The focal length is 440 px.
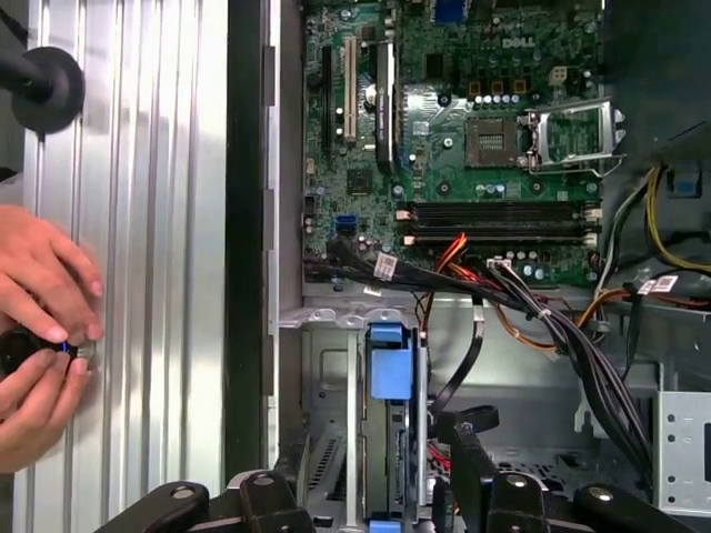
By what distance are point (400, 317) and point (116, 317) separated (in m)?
0.316

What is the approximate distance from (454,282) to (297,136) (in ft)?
0.594

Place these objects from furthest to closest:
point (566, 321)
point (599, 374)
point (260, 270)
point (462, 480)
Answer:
point (566, 321), point (599, 374), point (260, 270), point (462, 480)

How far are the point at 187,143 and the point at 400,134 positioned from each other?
207mm

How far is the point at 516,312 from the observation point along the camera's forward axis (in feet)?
1.232

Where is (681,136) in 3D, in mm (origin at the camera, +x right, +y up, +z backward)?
(201, 83, -268)

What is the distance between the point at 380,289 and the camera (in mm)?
318

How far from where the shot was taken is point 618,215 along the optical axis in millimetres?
349

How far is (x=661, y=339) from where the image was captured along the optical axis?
10.54 inches

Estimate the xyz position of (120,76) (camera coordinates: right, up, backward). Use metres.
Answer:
(-0.225, 0.189, -0.423)

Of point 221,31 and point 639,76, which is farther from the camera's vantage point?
point 221,31

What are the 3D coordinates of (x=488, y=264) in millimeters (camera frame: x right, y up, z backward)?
(105, 5, -342)

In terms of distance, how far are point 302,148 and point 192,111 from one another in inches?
4.74

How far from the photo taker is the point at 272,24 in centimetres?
23.1

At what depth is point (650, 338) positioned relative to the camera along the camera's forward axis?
0.915 ft

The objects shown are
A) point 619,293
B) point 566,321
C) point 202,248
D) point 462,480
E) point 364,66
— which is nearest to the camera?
point 462,480

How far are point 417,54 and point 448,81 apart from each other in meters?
0.035

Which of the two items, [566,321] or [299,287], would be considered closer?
[566,321]

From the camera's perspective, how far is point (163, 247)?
0.415m

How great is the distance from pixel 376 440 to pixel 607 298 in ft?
0.703

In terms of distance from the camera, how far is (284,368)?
0.337 metres

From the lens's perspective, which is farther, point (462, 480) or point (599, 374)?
point (599, 374)

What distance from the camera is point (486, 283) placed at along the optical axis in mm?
314
